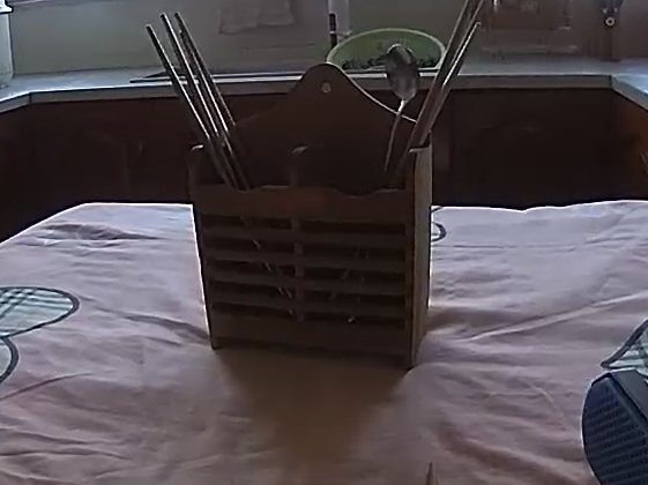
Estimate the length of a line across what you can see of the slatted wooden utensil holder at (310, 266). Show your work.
True size ≈ 17.8 cm
Edges: (304, 350), (317, 68)
Size in the image = √((317 − 304)² + (350 − 68)²) = 282 px
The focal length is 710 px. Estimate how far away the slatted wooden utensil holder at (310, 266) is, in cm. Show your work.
Distance = focal length × true size ÷ size in the image = 710 × 17.8 ÷ 282 = 44.8 cm
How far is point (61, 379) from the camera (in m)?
0.400
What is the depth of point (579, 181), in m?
1.385
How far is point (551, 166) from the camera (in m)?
1.397
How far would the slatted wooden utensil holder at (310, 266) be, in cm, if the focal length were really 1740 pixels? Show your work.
Distance = focal length × true size ÷ size in the image = 1740 × 17.8 ÷ 282 = 109.8 cm
